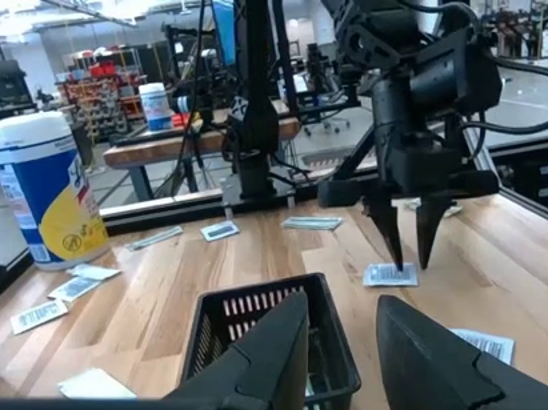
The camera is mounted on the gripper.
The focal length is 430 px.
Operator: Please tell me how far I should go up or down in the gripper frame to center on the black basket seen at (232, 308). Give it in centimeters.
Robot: It's 12.9 centimeters down.
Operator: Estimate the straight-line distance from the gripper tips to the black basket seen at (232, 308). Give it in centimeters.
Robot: Close to 28.9 centimeters.
